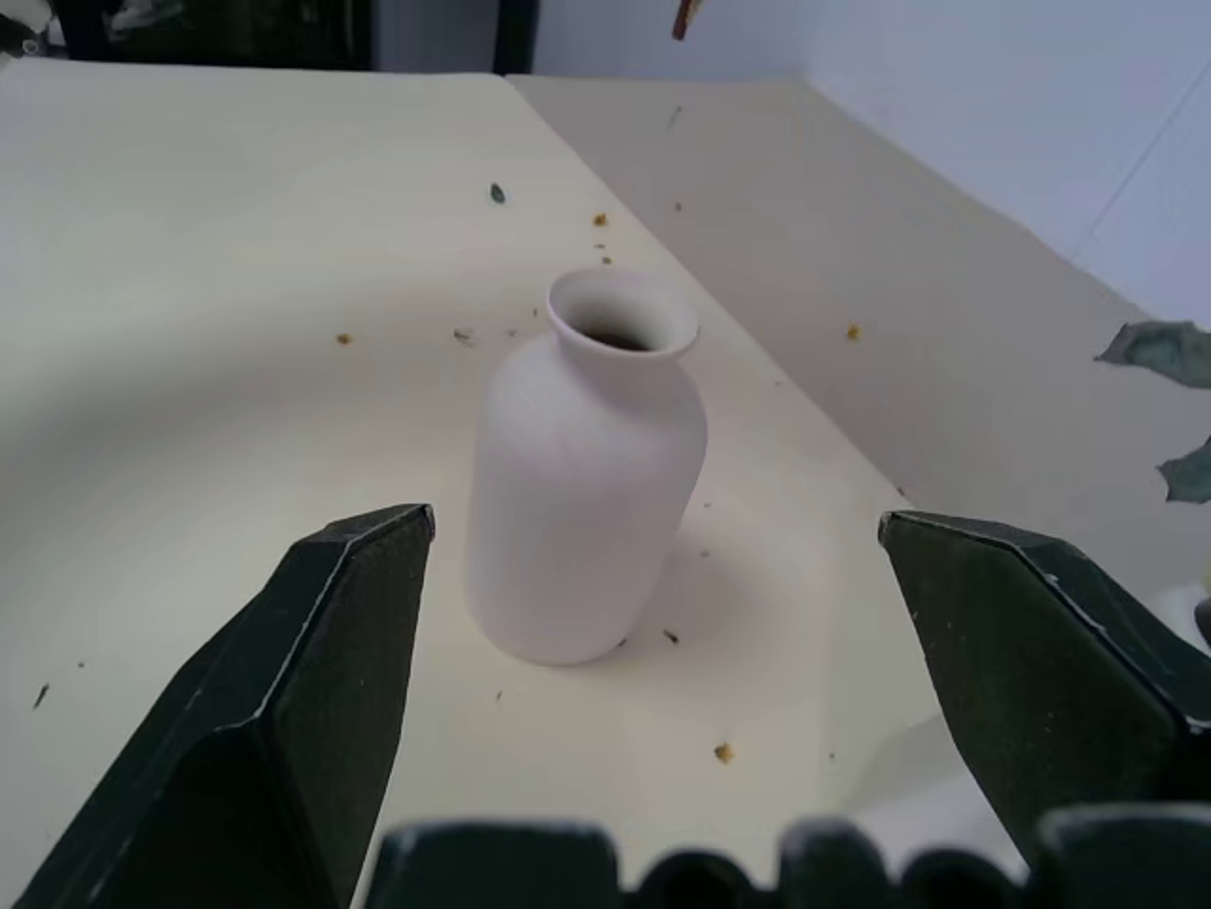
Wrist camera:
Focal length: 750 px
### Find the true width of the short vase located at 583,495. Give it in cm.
7.1 cm

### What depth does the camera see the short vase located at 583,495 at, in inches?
9.0 in

